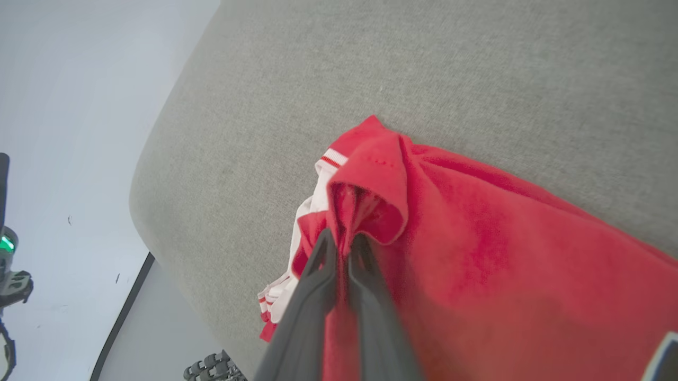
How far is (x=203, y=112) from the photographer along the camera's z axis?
33.7 centimetres

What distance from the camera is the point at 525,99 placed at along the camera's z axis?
163mm

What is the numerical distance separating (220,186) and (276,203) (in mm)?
88

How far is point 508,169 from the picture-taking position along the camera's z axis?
0.510 feet

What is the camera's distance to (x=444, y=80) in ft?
0.625

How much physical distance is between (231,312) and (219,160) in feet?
0.526

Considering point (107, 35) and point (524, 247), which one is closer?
point (524, 247)

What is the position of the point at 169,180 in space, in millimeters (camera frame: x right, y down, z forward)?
(-224, -12, 343)

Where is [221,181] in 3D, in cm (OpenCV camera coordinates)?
(-12.7, -0.9, 28.4)

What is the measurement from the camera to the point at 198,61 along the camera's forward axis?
1.289 feet

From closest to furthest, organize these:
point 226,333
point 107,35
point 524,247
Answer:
point 524,247, point 226,333, point 107,35

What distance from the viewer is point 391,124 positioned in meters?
0.199

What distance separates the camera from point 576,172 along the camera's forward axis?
14.1 cm

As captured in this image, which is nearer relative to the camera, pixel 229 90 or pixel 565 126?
pixel 565 126

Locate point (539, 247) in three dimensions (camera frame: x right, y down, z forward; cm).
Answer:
(9.1, 2.6, 11.6)

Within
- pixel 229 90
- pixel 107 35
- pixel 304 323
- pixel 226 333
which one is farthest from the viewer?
pixel 107 35

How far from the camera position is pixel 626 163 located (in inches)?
5.18

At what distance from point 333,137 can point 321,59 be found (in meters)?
0.094

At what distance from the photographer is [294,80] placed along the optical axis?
26.7 centimetres

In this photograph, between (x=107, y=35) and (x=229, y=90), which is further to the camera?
(x=107, y=35)

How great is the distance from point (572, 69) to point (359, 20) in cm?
18.1

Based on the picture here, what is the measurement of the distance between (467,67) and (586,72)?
6.9 centimetres

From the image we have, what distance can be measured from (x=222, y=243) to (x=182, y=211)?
0.090 m
